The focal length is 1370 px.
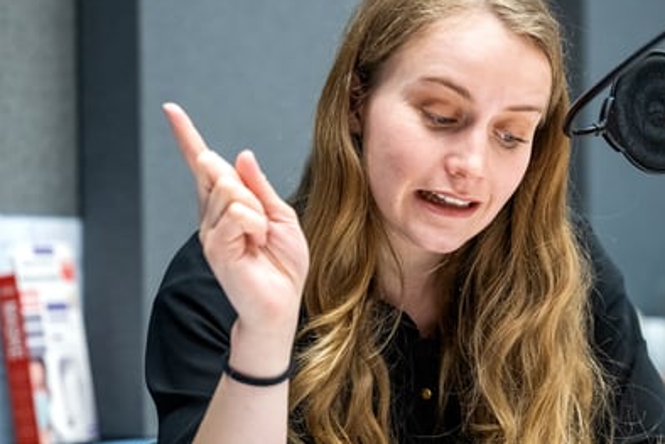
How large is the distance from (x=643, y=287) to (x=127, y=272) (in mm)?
1993

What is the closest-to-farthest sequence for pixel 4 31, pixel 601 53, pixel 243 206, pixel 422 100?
pixel 243 206 → pixel 422 100 → pixel 4 31 → pixel 601 53

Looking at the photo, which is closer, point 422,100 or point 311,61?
point 422,100

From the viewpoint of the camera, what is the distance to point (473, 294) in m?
1.50

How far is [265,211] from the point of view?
1.01 m

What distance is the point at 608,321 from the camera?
1552 mm

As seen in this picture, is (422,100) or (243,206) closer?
(243,206)

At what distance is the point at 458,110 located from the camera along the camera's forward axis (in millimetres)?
1317

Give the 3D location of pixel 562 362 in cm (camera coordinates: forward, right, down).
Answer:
(146, 25, 15)

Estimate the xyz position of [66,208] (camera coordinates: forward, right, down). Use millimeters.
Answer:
(2204, -421, -21)

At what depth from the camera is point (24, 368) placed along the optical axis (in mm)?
1999

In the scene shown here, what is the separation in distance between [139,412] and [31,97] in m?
0.52

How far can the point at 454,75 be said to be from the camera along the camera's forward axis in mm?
1327

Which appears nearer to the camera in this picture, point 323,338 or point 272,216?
point 272,216

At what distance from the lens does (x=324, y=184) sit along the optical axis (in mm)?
1437

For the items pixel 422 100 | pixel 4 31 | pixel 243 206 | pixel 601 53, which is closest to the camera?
pixel 243 206

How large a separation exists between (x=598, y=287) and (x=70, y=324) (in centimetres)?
88

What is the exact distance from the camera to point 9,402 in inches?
79.9

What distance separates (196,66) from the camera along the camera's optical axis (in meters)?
2.23

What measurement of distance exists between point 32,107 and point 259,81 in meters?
0.38

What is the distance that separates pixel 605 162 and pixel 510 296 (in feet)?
7.18

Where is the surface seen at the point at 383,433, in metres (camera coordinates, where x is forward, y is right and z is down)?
(1.39, 0.05, 0.21)

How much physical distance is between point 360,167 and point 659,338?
1.99m
